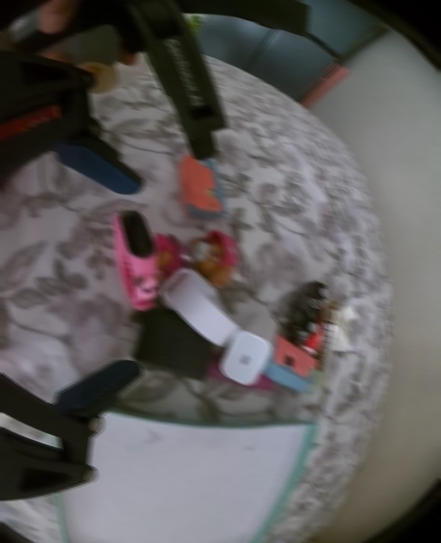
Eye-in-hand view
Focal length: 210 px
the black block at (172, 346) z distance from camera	131 mm
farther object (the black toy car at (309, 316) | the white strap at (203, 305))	The black toy car
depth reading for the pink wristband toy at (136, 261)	116 mm
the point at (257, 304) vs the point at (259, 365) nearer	The point at (259, 365)
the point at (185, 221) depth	191 mm
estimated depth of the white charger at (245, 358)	137 mm
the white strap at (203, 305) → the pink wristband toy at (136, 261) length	47 mm
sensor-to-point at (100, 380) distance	80 mm
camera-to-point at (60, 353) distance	122 mm
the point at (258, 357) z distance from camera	132 mm
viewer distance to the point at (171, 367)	127 mm
